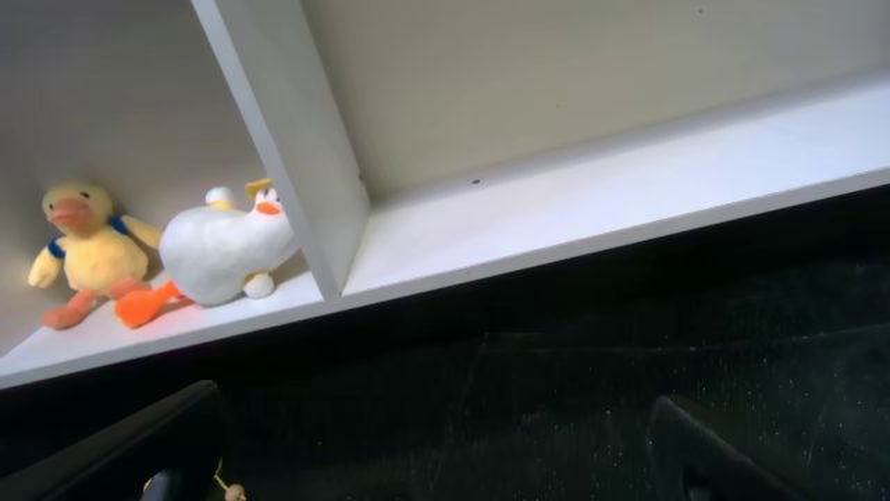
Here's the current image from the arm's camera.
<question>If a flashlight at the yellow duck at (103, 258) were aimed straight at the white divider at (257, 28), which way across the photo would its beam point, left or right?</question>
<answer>right</answer>
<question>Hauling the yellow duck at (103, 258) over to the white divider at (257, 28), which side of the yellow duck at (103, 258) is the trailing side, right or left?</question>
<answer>left</answer>
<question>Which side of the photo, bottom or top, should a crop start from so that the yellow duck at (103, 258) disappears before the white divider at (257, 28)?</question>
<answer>bottom</answer>
